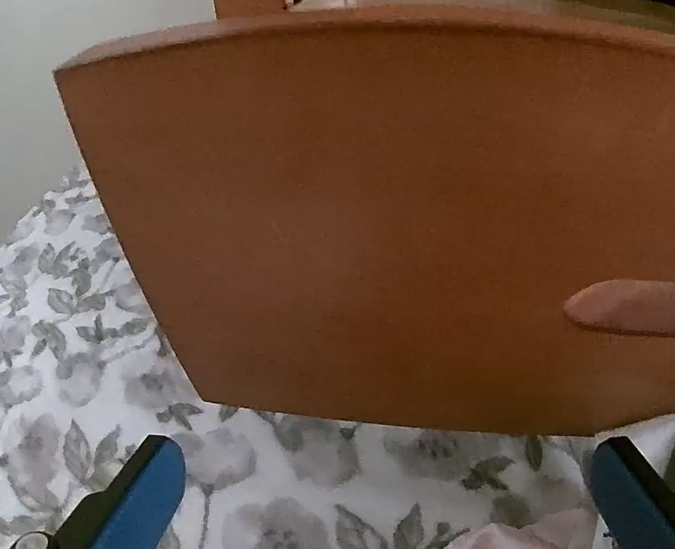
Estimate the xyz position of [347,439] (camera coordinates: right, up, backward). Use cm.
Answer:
(0.5, -10.2, -29.5)

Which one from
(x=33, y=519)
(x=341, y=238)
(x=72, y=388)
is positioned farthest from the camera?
(x=72, y=388)

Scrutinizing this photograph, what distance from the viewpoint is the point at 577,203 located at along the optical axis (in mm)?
98

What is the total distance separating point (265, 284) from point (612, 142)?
0.095 meters

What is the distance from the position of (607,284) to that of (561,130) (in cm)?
4.6

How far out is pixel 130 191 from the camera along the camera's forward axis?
12.2cm

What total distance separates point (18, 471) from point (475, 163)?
0.372m

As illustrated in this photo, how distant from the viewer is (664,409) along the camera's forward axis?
0.458ft

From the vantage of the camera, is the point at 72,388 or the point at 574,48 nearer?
the point at 574,48

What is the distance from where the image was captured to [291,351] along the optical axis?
15.5cm

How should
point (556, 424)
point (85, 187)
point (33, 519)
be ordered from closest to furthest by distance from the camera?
point (556, 424), point (33, 519), point (85, 187)

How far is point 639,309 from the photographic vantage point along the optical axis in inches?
4.51

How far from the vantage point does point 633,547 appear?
0.075 meters

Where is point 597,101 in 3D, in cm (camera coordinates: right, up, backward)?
(4.9, 3.4, -8.1)

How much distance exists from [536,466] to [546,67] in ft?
0.825

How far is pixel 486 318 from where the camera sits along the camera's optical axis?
12.8 cm

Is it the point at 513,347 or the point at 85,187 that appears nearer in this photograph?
the point at 513,347

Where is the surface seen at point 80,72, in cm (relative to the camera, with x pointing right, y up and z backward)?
(-6.2, 4.8, -10.0)

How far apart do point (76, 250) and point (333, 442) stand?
363mm

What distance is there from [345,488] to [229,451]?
0.261ft

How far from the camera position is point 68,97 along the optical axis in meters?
0.105

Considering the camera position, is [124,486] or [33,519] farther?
[33,519]

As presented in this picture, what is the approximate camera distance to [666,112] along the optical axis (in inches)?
3.07
